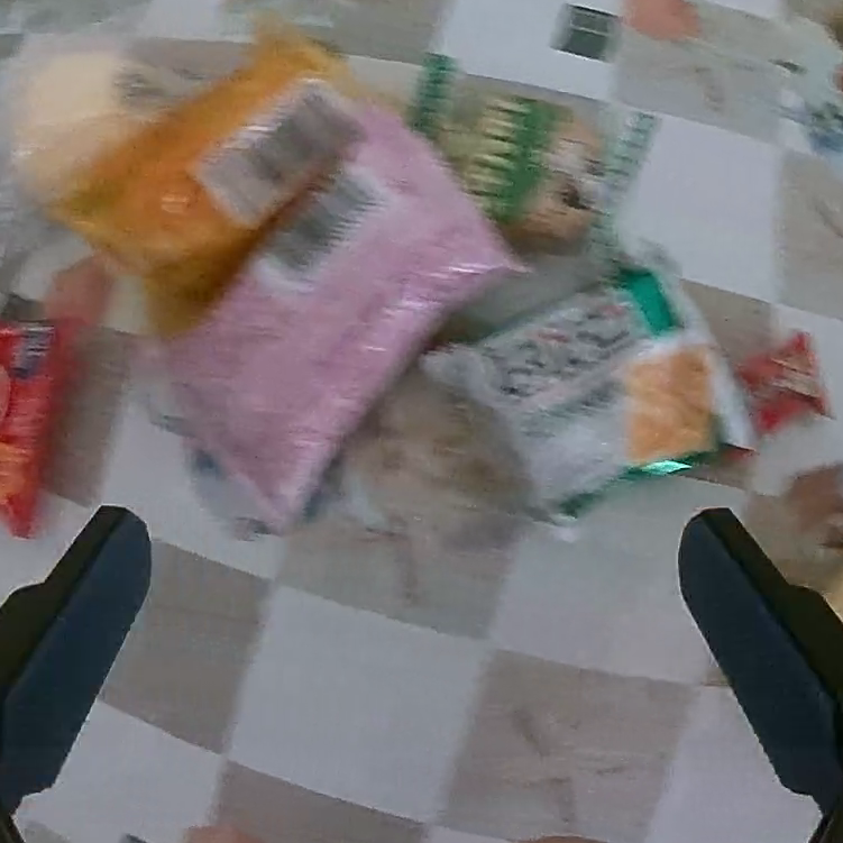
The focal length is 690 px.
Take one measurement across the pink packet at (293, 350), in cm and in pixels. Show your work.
Real size: about 10.4 cm
Edges: (205, 448), (451, 176)
Size in the image = sqrt((451 - 205)^2 + (448 - 176)^2) = 367 px
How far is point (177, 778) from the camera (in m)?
0.177
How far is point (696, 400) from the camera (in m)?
0.172
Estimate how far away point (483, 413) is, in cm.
18.1
